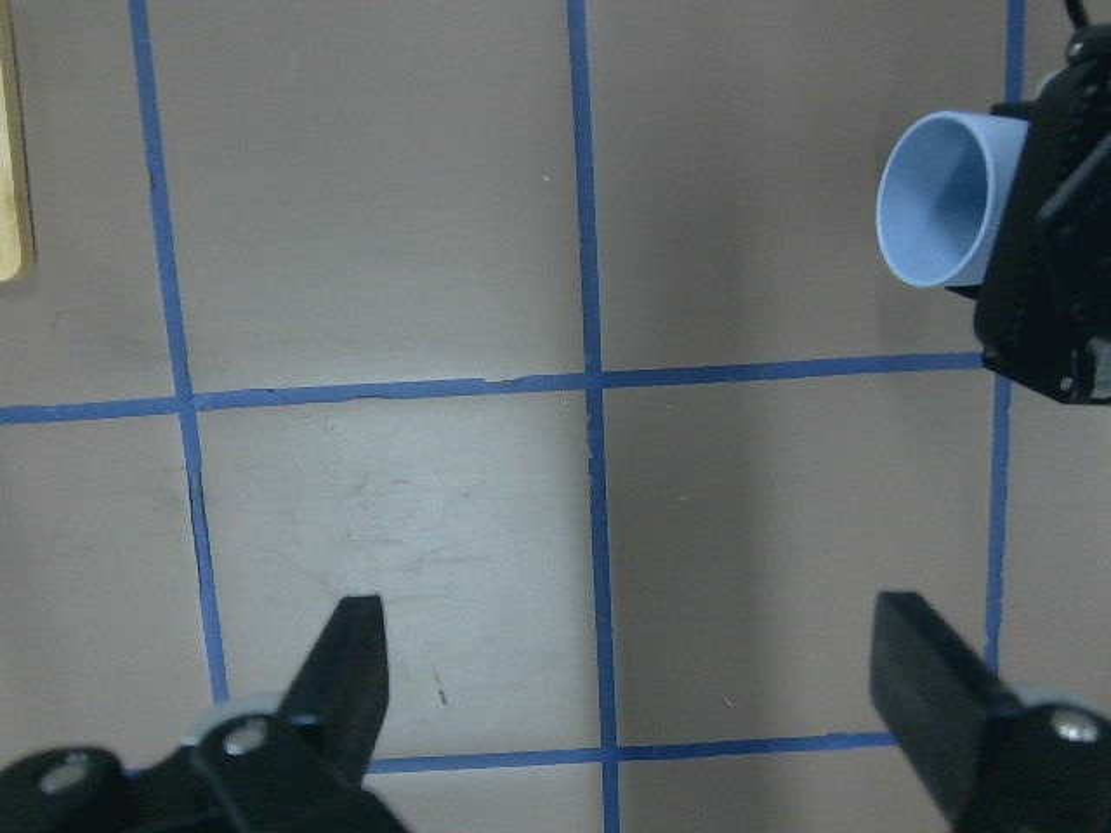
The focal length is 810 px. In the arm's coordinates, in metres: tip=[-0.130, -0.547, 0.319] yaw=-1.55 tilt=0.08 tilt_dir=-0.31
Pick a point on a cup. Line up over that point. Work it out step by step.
Cup: at (950, 169)
Spot straight below the gripper: (588, 405)
Offset right in the picture ≈ 0.162 m
Offset up in the picture ≈ 0.117 m
Picture right, in the arm's axes = (cos(yaw), sin(yaw)) = (cos(-1.55), sin(-1.55)) = (0.021, -1.000)
Picture up, in the arm's axes = (-sin(yaw), cos(yaw)) = (1.000, 0.021)
Move = offset right · picture right + offset up · picture up = 0.162 · (0.021, -1.000) + 0.117 · (1.000, 0.021) = (0.120, -0.160) m
Target = tip + move = (-0.130, -0.547) + (0.120, -0.160) = (-0.010, -0.707) m
Distance to move = √(0.120² + (-0.160)²) = 0.200 m
Already lined up (within 0.02 m)? 0.200 ≥ 0.02, so no
